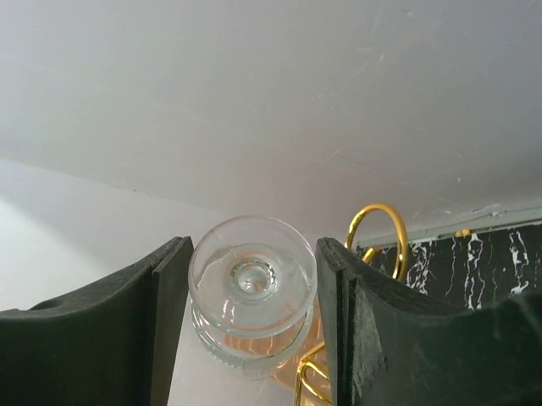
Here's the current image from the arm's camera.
The surface at [401, 81] and the surface at [6, 297] are 76.2 cm apart.
The surface at [308, 211] and the surface at [383, 296] are 58.4 cm apart.
The surface at [396, 390] and the surface at [174, 18] are 28.1 cm apart.
The range from the camera to the surface at [6, 297] is 63.0 cm.
The distance from the camera to the surface at [383, 296] comes out to 7.9 cm.
